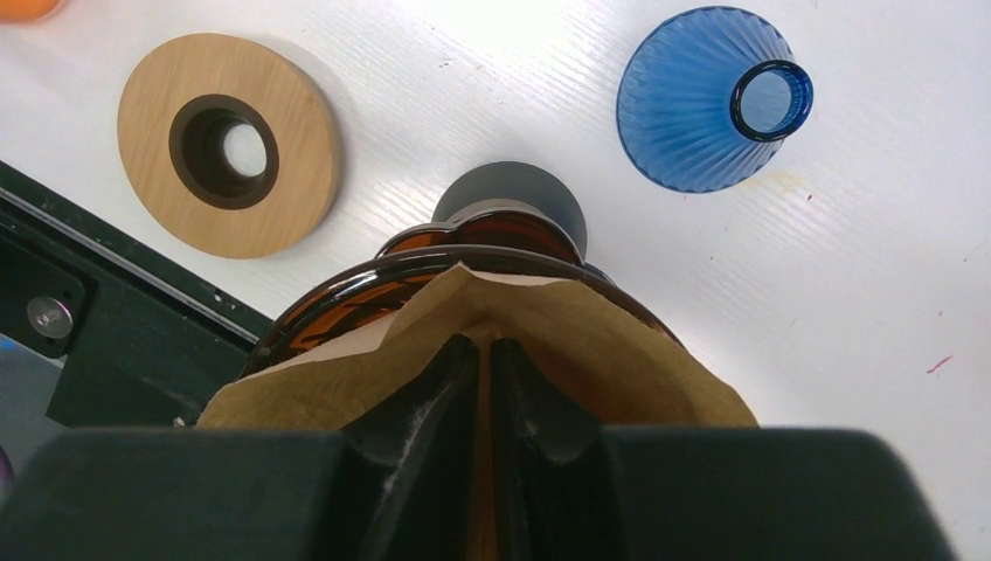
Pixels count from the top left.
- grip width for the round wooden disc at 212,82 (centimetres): 12
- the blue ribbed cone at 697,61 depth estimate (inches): 9
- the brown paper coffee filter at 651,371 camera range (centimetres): 9
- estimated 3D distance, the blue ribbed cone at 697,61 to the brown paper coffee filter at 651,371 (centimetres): 20
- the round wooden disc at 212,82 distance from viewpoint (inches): 10
